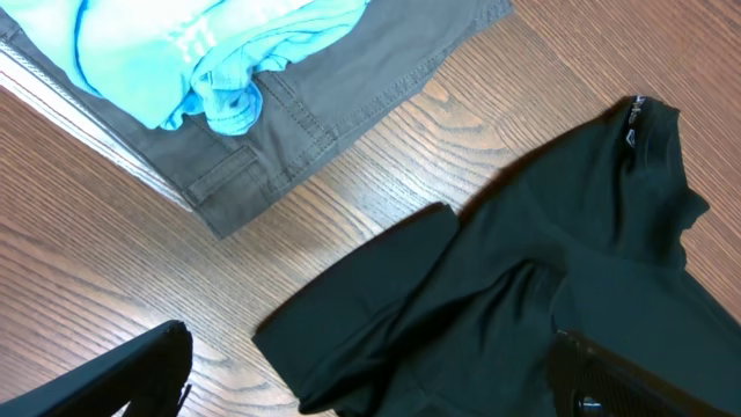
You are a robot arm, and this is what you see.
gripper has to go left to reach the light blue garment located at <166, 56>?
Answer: Yes.
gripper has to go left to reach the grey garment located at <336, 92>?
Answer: Yes.
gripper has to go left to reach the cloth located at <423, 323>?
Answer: No.
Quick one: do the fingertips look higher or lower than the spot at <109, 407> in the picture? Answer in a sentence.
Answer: In the picture, the fingertips appear higher than the spot at <109, 407>.
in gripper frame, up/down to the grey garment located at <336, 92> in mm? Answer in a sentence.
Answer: It's 35 millimeters up.
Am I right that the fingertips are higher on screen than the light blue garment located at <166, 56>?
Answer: No.
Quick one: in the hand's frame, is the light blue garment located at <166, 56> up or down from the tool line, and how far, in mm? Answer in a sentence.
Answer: It's 58 millimeters up.
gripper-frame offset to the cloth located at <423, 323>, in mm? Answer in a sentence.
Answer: Move 43 millimeters right, 152 millimeters down and 170 millimeters forward.
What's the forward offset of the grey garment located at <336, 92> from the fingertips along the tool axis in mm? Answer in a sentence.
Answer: It's 173 millimeters.
